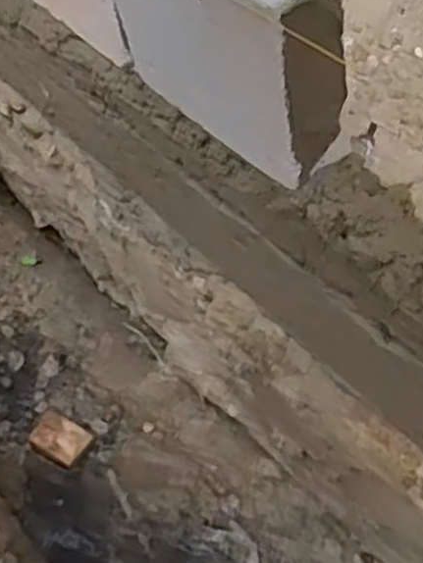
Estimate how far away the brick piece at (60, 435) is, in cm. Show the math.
Edge pixels: (36, 424), (83, 453)
Physical size ≈ 8.8 cm
Size in pixels = √((83 - 36)² + (453 - 424)²) = 55 px
Focal length ≈ 770 px
Depth = focal length × physical size / size in pixels = 770 × 8.8 / 55 = 123.2 cm
